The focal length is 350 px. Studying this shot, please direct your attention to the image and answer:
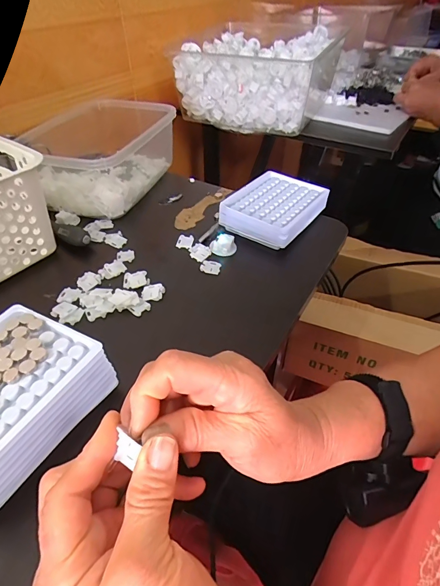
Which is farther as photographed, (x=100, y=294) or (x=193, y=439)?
(x=100, y=294)

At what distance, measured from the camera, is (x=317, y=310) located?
592mm

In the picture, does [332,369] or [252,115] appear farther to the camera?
[252,115]

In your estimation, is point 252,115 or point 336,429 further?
point 252,115

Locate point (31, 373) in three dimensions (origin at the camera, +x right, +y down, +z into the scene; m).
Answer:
(-0.134, 0.058, 0.253)

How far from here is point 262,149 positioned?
868 millimetres

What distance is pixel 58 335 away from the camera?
11.11 inches

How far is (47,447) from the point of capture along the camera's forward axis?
0.243 meters

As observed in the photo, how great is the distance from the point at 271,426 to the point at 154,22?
91.0 cm

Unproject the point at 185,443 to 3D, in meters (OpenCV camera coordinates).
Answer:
(-0.020, 0.088, 0.206)

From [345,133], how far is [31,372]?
2.469 ft

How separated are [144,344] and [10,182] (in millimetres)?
208

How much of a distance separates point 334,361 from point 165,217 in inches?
14.49

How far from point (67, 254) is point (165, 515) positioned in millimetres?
365

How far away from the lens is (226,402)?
0.664 feet

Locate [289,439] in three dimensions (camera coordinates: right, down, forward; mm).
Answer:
(41, 88, 212)

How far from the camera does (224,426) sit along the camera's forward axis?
0.204 meters

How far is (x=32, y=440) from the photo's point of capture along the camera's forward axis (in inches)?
9.16

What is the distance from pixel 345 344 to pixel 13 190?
0.498m

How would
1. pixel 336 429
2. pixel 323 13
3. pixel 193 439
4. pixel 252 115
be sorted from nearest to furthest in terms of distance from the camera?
pixel 193 439 → pixel 336 429 → pixel 252 115 → pixel 323 13

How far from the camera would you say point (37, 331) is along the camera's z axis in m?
0.282

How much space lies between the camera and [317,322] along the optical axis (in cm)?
56.5

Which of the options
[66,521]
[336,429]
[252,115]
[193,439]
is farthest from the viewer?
[252,115]
